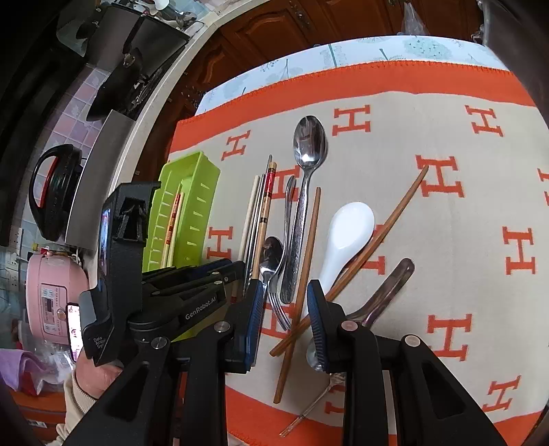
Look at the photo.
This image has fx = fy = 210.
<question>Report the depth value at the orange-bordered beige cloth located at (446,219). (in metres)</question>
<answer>0.147 m.</answer>
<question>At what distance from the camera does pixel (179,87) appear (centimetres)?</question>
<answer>I'd estimate 46.2 cm.</answer>
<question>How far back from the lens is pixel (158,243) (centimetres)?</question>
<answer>31.5 cm, roughly.</answer>
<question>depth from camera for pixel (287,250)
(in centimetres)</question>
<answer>I'd say 21.4 cm.</answer>
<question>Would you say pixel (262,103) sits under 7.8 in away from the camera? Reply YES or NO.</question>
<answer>NO.</answer>
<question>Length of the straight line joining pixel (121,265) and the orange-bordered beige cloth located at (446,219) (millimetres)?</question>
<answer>I'd say 249 mm.</answer>
